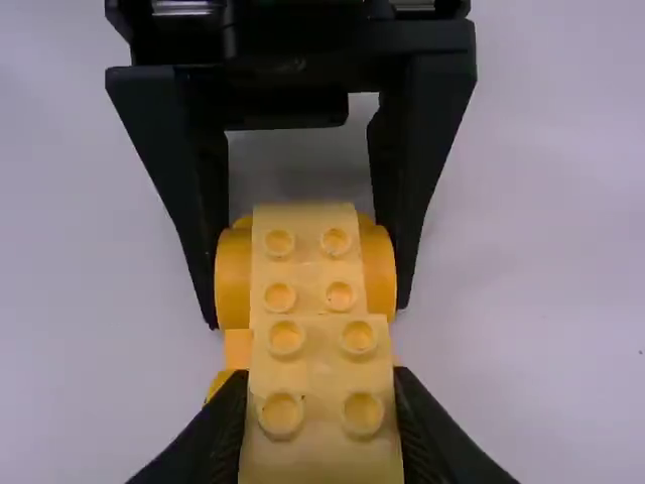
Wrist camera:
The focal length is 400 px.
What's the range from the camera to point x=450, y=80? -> 10.8 centimetres
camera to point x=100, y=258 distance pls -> 15.3 centimetres
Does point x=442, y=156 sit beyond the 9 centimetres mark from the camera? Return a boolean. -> true
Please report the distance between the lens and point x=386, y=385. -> 8.7 centimetres
